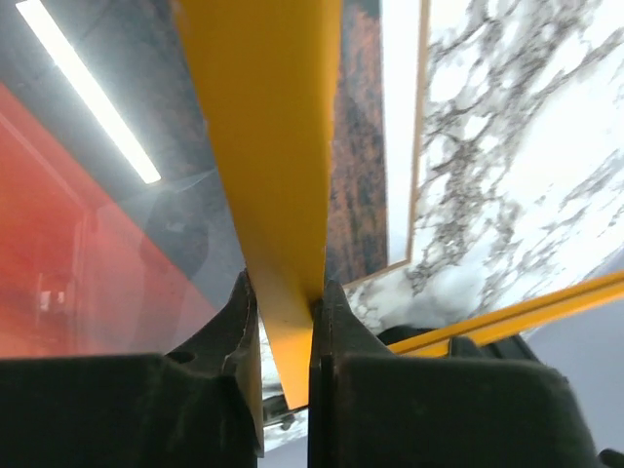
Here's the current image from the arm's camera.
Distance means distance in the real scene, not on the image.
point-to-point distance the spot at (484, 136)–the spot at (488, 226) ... 4.8 inches.
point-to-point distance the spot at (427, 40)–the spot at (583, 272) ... 21.5 inches.
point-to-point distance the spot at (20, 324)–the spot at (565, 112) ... 14.2 inches.
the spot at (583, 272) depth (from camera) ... 22.2 inches.
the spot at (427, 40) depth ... 6.6 inches.
